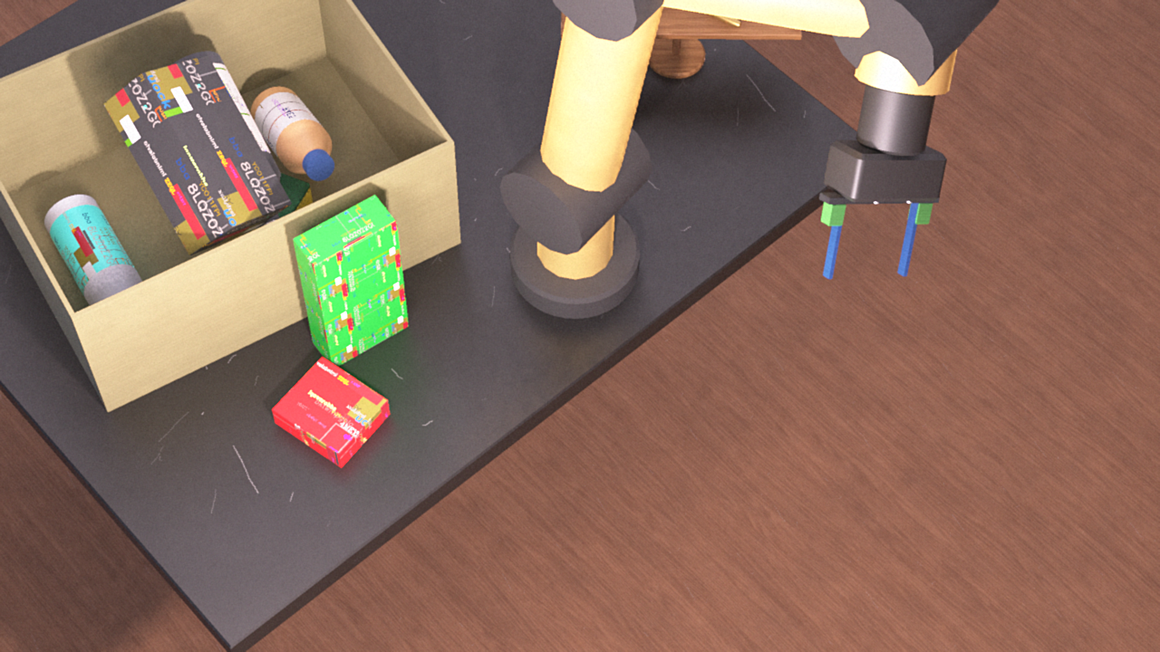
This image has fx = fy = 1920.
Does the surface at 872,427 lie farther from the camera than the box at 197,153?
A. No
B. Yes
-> B. Yes
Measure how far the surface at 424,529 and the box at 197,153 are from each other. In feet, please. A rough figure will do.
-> 3 ft.
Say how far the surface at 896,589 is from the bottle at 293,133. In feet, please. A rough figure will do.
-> 3 ft.
